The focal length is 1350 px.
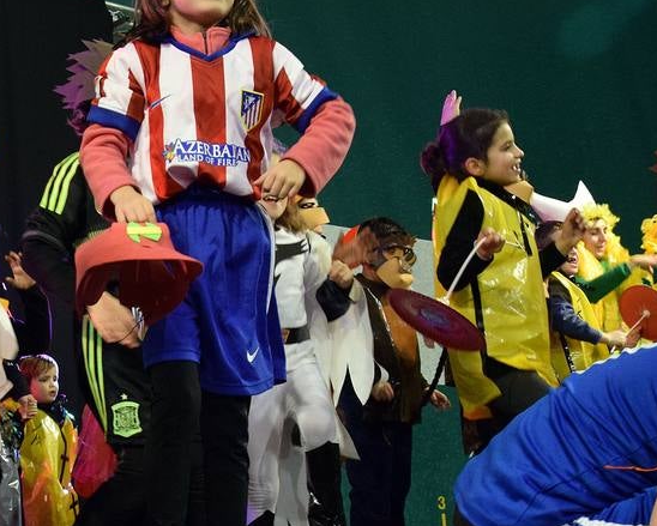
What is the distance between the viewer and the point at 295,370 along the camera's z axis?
4.35 meters

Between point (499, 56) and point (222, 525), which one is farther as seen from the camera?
point (499, 56)

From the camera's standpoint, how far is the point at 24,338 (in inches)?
177

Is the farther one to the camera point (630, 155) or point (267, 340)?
point (630, 155)

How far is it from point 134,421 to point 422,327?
1.34 metres

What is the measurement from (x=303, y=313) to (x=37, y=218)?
3.74 ft

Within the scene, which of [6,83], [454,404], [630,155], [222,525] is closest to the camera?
[222,525]

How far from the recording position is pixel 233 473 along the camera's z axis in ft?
10.1

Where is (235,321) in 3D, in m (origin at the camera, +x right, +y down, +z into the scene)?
(-0.21, 0.13, 3.08)

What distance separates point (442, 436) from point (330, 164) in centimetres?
666

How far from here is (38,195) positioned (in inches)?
283

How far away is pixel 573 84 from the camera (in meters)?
11.3

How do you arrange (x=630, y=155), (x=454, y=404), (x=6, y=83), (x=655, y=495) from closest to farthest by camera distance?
(x=655, y=495)
(x=6, y=83)
(x=454, y=404)
(x=630, y=155)

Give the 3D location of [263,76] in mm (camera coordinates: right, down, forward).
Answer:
(-154, -437, 3191)

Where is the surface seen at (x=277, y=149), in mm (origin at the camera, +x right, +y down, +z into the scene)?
(-142, -314, 3762)

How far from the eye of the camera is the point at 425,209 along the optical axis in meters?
9.75

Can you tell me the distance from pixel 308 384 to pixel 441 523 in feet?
17.4

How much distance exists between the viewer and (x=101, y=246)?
2.70m

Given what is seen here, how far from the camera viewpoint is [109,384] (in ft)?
11.1

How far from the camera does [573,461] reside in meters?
1.86

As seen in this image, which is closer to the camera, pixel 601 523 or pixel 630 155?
pixel 601 523

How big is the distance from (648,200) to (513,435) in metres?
10.3

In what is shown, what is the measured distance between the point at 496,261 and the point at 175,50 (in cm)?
187
